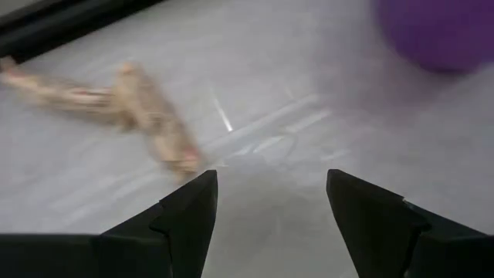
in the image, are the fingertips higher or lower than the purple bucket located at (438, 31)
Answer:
In the image, the fingertips appear lower than the purple bucket located at (438, 31).
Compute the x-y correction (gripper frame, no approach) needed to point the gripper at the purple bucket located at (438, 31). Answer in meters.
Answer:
Move 0.100 meters right and 0.066 meters up.
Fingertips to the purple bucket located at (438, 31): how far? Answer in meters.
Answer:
Estimated at 0.134 meters.
